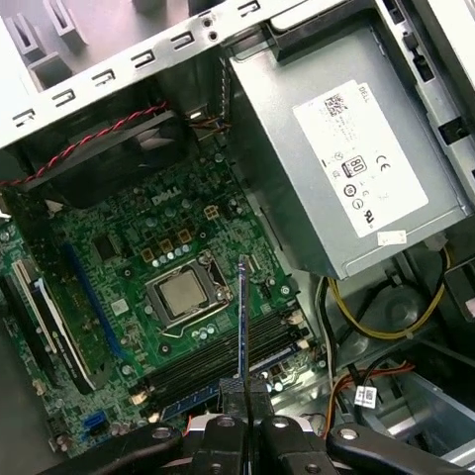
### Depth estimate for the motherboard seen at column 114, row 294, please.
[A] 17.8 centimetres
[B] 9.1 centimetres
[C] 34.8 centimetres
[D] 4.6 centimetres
C

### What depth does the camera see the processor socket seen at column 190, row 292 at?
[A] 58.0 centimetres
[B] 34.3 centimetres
B

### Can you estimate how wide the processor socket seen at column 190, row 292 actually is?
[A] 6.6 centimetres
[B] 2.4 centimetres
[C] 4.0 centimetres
A

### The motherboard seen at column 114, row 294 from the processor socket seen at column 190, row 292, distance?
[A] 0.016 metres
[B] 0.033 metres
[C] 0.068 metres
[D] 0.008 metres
C

